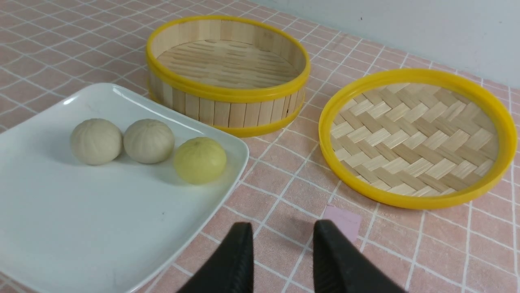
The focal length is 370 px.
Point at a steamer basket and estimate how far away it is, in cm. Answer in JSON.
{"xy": [230, 65], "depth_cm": 55.6}
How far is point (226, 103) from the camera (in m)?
0.44
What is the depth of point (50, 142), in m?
0.41
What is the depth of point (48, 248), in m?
0.31
